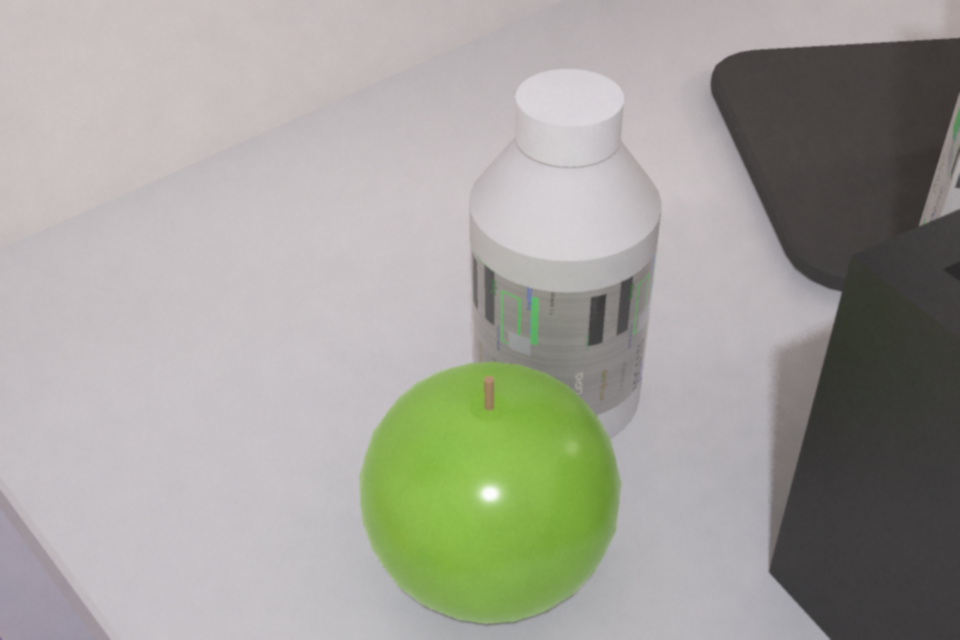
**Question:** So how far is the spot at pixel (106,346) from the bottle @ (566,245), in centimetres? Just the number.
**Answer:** 18.7

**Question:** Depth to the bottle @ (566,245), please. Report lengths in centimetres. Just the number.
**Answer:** 32.3

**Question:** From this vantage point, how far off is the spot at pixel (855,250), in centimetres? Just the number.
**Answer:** 43.6

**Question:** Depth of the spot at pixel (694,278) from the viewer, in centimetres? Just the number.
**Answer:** 44.1

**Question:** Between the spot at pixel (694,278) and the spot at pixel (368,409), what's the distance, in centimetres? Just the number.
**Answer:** 13.7

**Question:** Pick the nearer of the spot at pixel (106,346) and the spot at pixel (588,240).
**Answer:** spot at pixel (588,240)

